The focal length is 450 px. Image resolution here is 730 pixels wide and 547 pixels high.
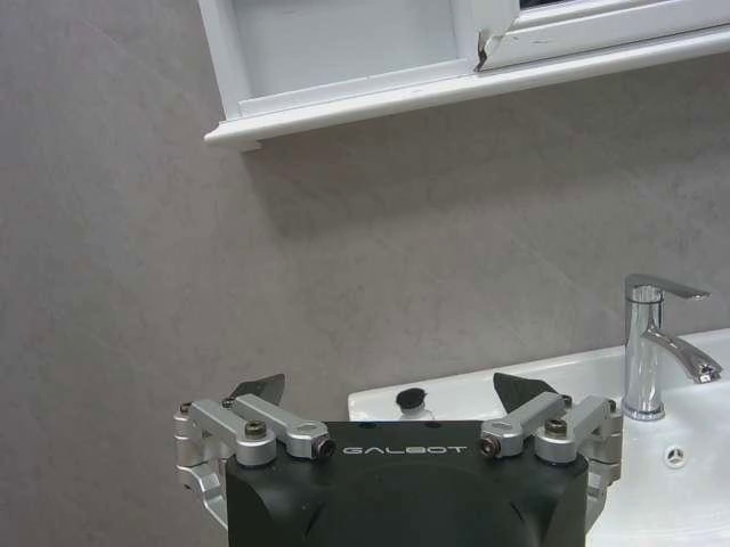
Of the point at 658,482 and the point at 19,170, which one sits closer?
the point at 658,482

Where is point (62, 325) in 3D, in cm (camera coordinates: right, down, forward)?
(-44.3, 6.6, 64.8)

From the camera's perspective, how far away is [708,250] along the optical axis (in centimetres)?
62.3

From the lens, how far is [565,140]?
0.589m

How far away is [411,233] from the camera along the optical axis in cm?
61.5

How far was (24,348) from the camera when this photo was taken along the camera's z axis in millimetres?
656

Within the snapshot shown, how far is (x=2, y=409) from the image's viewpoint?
67.8 centimetres

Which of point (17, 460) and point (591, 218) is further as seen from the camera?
point (17, 460)

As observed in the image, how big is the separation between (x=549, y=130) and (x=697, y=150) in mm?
204

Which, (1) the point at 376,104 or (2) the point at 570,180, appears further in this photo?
(2) the point at 570,180

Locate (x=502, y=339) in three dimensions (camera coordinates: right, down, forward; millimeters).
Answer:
(197, 86, 650)

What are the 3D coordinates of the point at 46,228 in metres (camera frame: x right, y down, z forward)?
(-0.445, -0.072, 0.618)

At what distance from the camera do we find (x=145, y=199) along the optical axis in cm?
60.8

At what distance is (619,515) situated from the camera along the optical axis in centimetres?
54.6

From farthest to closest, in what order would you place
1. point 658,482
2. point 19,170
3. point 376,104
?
point 19,170 > point 658,482 > point 376,104

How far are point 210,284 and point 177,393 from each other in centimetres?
18.1

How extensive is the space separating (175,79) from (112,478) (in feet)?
1.993

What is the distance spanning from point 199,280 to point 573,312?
535 mm

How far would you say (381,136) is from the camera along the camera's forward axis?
23.10 inches

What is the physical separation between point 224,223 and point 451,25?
38.9 centimetres

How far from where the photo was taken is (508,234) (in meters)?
0.616

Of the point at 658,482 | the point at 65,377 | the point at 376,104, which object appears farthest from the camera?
the point at 65,377

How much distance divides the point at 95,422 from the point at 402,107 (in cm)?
64.0
